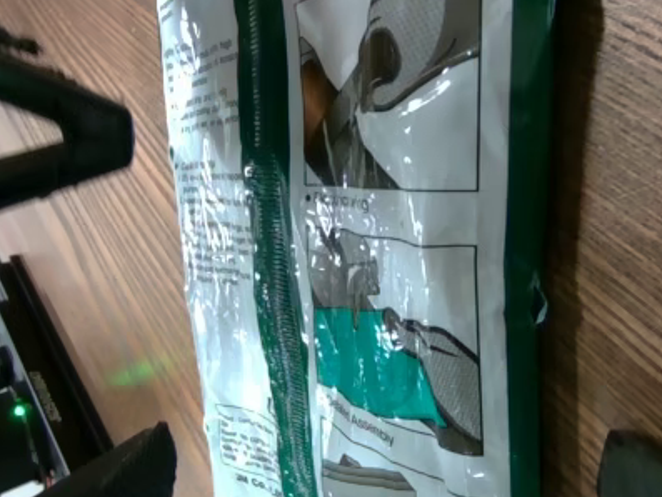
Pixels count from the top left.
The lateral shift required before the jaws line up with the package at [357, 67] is 6 mm left.
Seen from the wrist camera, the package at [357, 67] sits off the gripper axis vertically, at 61 mm up.
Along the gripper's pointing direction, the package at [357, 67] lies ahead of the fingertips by 35 mm.
